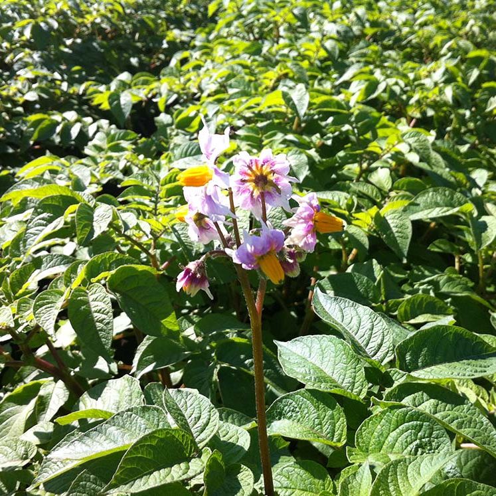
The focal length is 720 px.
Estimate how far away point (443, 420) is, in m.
0.202
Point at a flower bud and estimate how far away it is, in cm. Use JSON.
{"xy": [194, 279], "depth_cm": 20.1}
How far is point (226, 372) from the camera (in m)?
0.256
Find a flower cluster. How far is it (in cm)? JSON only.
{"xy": [254, 198], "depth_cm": 19.9}
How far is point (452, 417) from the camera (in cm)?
20.2
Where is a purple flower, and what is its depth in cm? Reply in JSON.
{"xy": [210, 157], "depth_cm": 19.7}
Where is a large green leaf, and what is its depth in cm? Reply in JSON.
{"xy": [101, 440], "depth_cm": 19.6}
